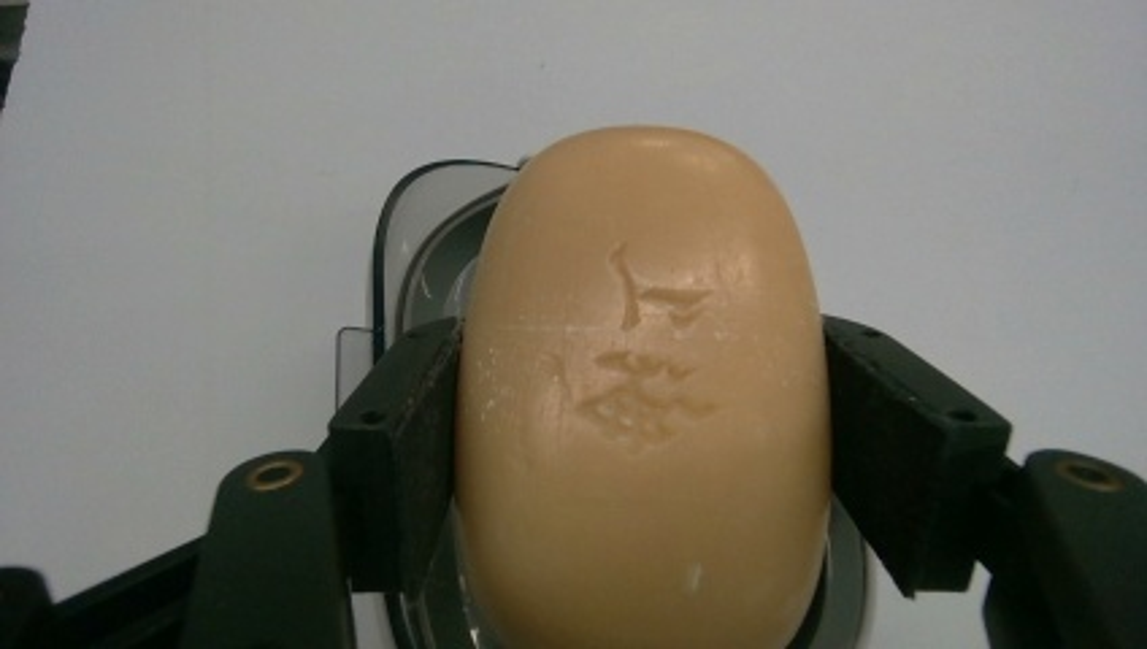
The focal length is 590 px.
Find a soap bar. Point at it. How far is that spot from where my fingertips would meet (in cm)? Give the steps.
Where the fingertips would meet: pixel (623, 363), depth ≈ 11.4 cm
Soap bar: pixel (642, 431), depth ≈ 7.6 cm
Ahead = object depth - fingertip depth = 7.6 - 11.4 = -3.8 cm
Right of the fingertips ≈ -0.1 cm
Down from the fingertips ≈ 0.6 cm
Distance = √(ahead² + right² + down²) = √((-3.8)² + (-0.1)² + 0.6²) = 3.8 cm
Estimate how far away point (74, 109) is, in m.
0.217
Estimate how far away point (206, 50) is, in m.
0.238
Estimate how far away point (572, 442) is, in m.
0.077
